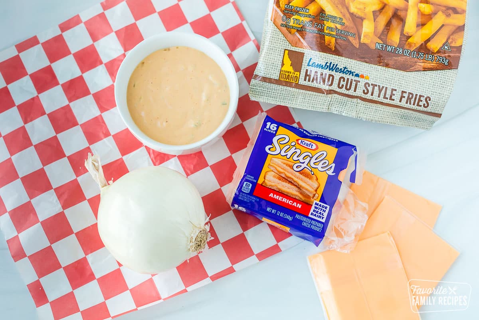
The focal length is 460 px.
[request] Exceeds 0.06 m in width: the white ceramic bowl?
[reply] Yes
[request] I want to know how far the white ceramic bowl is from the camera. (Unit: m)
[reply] 0.407 m
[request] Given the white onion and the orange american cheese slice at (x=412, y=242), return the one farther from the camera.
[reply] The orange american cheese slice
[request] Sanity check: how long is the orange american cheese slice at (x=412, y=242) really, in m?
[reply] 0.092 m
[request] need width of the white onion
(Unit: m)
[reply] 0.090 m
